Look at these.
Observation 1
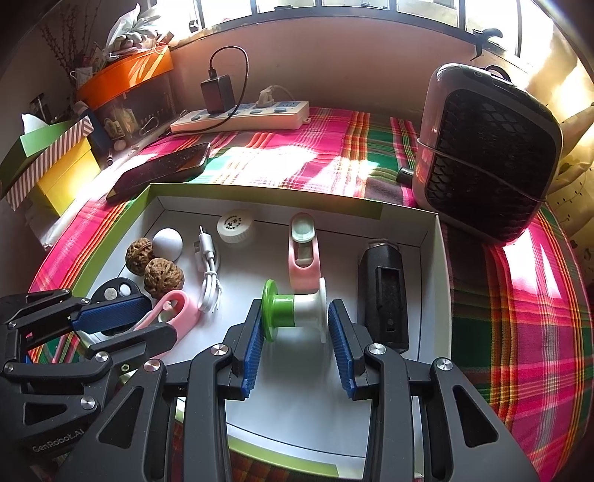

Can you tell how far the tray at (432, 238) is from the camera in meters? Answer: ~0.126 m
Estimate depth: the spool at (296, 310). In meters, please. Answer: ~0.105 m
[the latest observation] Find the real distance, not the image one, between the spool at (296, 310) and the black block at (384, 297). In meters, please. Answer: ~0.046 m
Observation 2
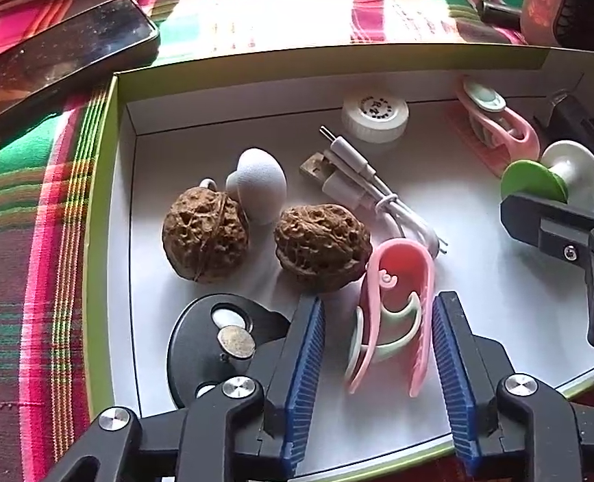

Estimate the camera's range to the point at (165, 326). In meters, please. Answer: ~0.133 m
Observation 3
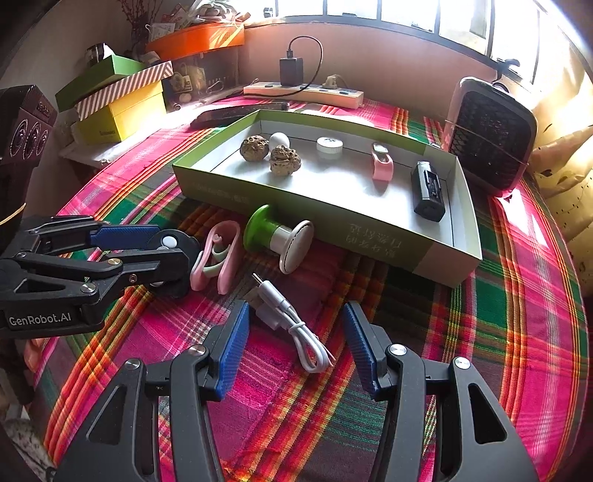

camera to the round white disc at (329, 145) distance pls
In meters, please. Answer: ~0.208 m
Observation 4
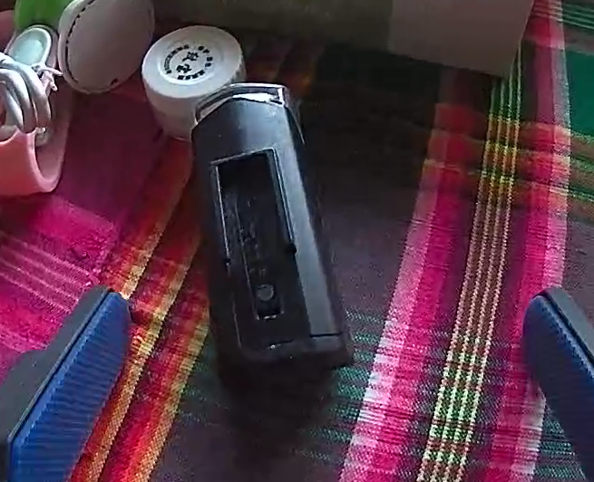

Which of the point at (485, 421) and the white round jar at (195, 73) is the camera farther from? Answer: the white round jar at (195, 73)
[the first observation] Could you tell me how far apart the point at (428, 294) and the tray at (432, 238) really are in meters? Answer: ~0.036 m
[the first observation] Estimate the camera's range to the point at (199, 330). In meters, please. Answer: ~0.128 m
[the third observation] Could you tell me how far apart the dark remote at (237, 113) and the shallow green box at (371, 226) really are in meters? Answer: ~0.303 m
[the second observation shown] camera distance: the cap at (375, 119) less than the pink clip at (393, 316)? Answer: nope
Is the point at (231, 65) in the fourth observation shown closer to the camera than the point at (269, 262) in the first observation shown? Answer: yep
